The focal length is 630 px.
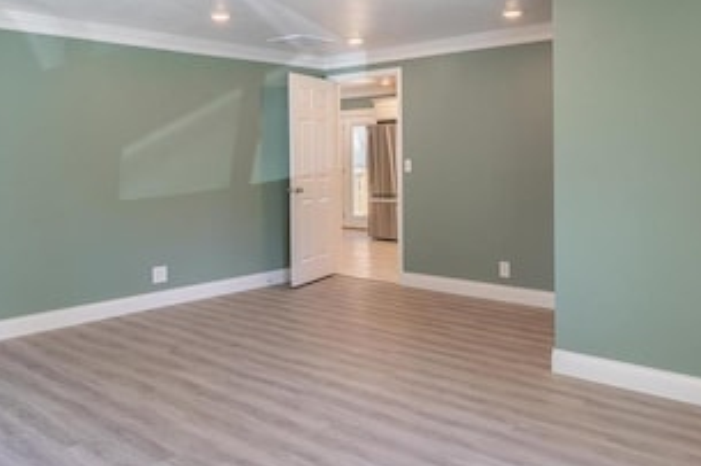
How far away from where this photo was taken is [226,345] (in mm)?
4592

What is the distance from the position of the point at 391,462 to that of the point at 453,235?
3.51 m

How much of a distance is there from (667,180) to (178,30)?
12.9 feet

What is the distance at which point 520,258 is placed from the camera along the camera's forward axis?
575 cm

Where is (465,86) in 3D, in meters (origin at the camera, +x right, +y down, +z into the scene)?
(1.08, -1.41, 5.93)

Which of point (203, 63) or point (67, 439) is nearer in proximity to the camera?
point (67, 439)

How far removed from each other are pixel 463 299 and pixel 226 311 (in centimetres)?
216

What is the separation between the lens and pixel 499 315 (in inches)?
215

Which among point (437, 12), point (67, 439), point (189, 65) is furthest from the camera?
point (189, 65)

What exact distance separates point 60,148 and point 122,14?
1159 millimetres

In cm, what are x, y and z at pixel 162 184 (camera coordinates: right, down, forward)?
(-170, -45, 560)

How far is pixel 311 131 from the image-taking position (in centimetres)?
653

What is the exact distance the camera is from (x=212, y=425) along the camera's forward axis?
3285mm

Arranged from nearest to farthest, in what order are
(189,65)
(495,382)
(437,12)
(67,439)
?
1. (67,439)
2. (495,382)
3. (437,12)
4. (189,65)

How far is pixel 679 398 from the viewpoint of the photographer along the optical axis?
142 inches

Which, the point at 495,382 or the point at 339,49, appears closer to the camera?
the point at 495,382

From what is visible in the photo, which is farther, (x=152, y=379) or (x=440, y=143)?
(x=440, y=143)

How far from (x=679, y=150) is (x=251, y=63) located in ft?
13.5

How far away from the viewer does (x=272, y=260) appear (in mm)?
6682

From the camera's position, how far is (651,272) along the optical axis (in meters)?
3.65

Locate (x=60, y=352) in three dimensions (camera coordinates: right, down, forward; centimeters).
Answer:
(-200, 80, 442)

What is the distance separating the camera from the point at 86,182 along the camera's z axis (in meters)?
5.05

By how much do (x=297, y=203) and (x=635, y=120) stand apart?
358 centimetres
